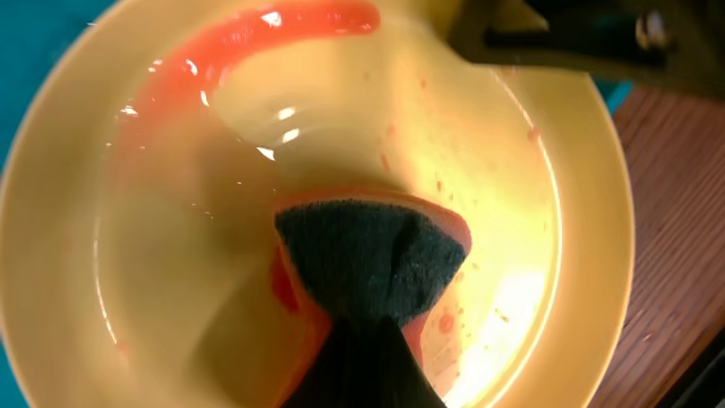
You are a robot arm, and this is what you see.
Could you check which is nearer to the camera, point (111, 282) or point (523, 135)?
I'd say point (111, 282).

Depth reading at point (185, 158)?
11.5 cm, roughly.

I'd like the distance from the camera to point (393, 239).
About 9.0 cm.

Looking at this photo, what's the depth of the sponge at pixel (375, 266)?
Roughly 8.9 cm.

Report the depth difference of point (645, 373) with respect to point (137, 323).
7.2 cm more distance.

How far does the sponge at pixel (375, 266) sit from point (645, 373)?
About 18.8 cm.

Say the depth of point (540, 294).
Point (540, 294) sits about 14.8 cm away.

